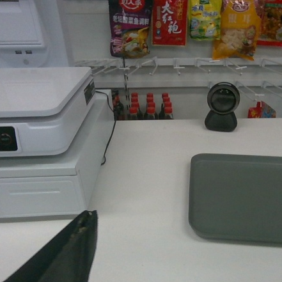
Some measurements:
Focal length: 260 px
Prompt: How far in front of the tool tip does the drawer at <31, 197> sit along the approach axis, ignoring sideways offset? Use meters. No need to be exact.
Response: Roughly 0.24 m.

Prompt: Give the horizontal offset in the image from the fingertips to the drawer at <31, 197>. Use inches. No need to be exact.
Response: It comes to 9 in left.

